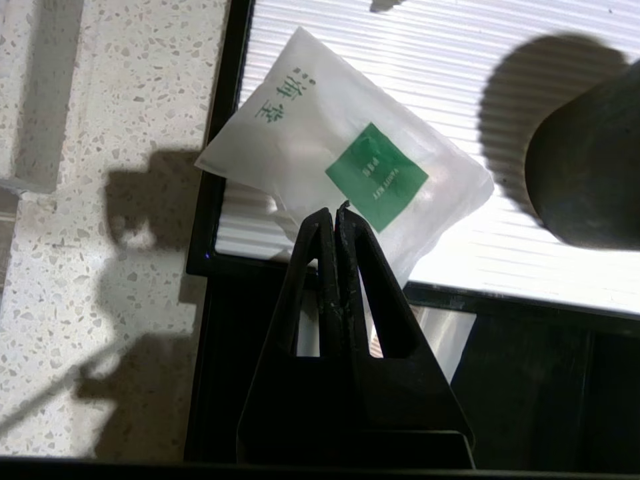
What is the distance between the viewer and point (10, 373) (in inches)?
8.05

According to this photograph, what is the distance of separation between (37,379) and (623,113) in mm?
270

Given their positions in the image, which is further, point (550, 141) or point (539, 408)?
point (539, 408)

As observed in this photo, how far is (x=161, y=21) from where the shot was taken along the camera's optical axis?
0.757 feet

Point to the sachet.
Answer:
(337, 166)

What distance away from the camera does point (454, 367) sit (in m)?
0.222

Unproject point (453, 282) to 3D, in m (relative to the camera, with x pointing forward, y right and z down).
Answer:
(0.180, 0.055, 0.017)

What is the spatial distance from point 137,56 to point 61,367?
166 millimetres

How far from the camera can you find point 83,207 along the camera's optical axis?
21.5 centimetres

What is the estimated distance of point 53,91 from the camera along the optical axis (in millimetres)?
204

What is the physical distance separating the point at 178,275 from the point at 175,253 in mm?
11

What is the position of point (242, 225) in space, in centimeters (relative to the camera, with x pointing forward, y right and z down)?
(16.7, -3.0, -0.6)

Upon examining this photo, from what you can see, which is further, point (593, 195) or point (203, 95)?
point (203, 95)

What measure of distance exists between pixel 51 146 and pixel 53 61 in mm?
41

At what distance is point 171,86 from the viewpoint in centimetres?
22.7

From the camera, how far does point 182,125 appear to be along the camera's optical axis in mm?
226

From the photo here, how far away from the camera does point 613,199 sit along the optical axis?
0.156 metres
